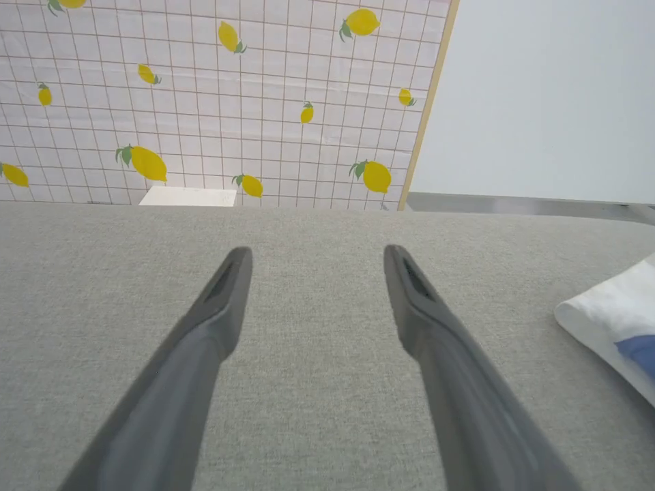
Input: From this vantage point, how far off is the spot at pixel (486,170)? (Unit: inches)
Output: 43.7 in
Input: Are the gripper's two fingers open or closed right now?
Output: The gripper's fingers are open, with a wide gap between them.
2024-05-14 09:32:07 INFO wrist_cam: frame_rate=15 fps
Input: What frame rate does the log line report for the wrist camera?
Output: 15 fps
Input: Give the depth of the spot at pixel (497,322) relative to the camera. (Unit: inches)
Output: 10.4 in
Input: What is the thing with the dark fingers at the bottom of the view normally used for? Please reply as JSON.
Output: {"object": "gripper", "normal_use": "grasping and holding objects"}
Input: Estimate how far from the lens the spot at pixel (618,371) is. (Unit: inches)
Output: 9.1 in
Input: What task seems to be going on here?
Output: Unclear; perhaps handling the white and blue item
Input: Given the spot at pixel (479,164) and the lemon-print screen @ (176,102), return the one farther from the camera.
Output: the spot at pixel (479,164)
